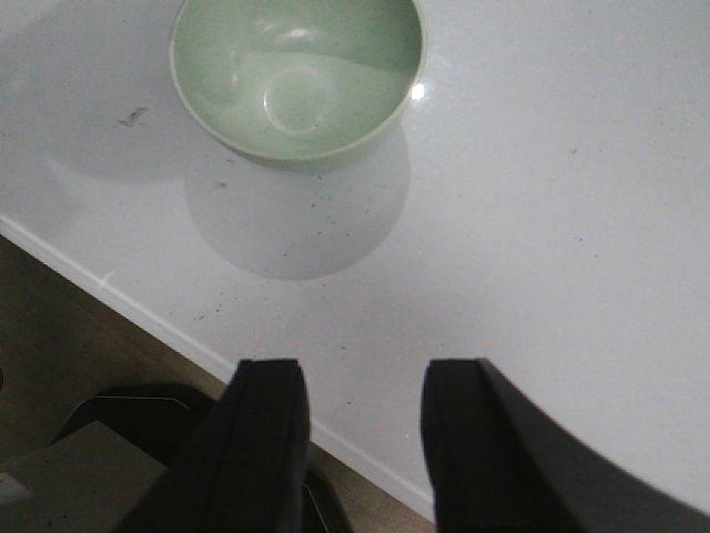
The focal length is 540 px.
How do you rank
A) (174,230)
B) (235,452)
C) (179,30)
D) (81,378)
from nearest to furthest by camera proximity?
(235,452), (179,30), (174,230), (81,378)

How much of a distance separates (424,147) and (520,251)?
0.277 ft

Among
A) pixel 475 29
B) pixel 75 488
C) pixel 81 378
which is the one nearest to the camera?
pixel 475 29

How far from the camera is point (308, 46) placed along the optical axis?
35.2 cm

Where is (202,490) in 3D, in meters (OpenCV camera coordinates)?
(-0.021, 0.033, 0.077)

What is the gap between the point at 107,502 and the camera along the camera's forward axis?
69.3 centimetres

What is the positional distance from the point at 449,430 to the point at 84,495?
0.74m

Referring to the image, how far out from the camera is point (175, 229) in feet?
1.05

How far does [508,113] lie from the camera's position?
337 mm

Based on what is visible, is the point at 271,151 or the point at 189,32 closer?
the point at 189,32

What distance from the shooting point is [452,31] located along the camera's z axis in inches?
13.95

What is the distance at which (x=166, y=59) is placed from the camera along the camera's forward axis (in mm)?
353

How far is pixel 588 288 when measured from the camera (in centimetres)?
30.6

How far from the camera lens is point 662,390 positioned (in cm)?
29.0

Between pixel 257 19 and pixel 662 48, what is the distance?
0.25 metres

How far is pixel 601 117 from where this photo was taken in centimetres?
33.5

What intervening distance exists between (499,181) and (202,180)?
7.00 inches

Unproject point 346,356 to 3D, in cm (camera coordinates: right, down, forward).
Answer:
(-0.3, 5.6, 29.9)

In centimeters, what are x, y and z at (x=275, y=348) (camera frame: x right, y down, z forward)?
(-4.2, 5.2, 30.1)

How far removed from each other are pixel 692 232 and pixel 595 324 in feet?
0.26

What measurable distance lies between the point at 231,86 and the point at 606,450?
287 mm

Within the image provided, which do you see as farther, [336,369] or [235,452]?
[336,369]

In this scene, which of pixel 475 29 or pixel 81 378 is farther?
pixel 81 378
